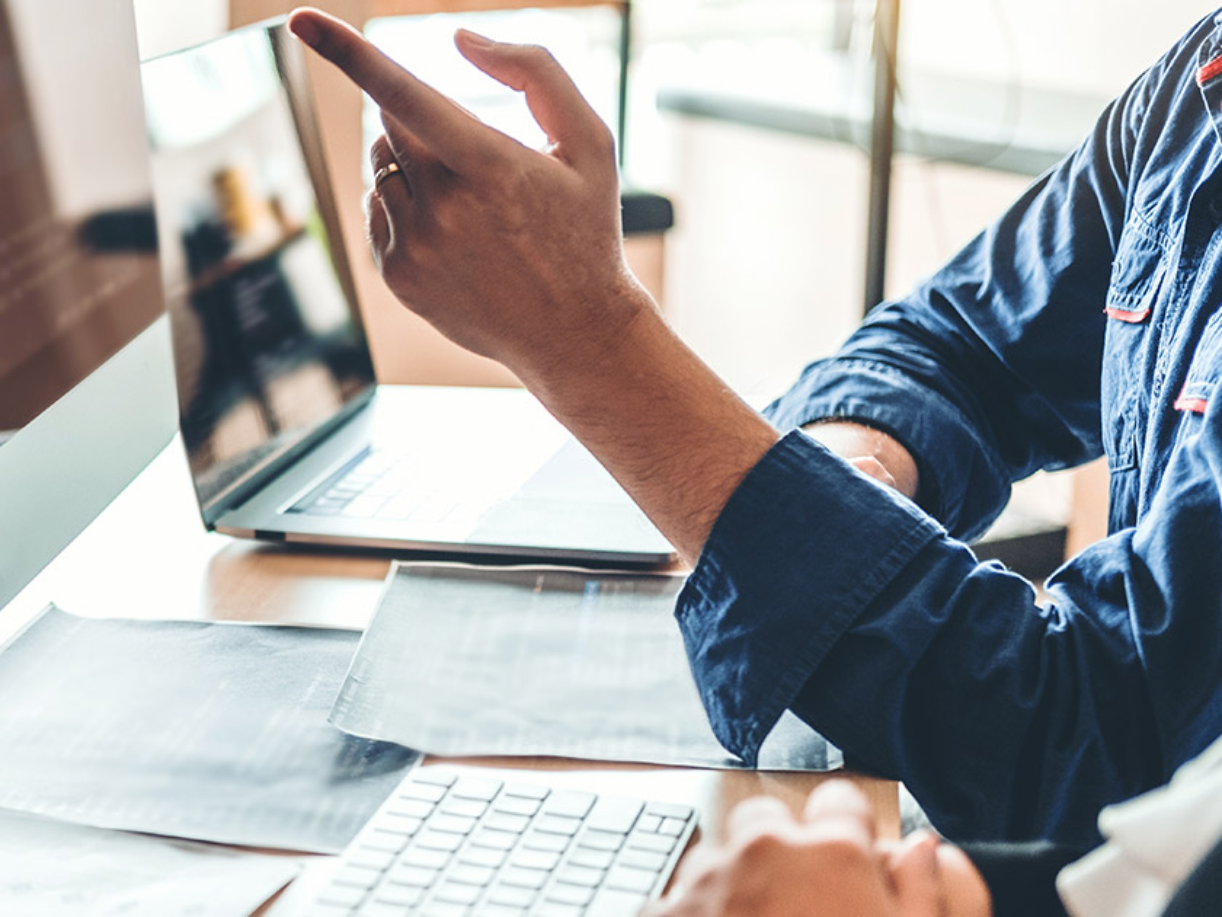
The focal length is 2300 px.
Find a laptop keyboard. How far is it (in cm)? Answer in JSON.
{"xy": [378, 491], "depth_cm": 137.9}
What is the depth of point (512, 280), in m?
1.069
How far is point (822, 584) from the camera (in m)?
1.044
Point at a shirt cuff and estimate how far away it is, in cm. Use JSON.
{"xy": [789, 582], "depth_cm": 104.7}
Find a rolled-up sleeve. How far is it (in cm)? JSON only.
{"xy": [995, 339], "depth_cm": 140.5}
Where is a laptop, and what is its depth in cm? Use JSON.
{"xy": [316, 358], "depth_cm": 150.0}
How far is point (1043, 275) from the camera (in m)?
1.397
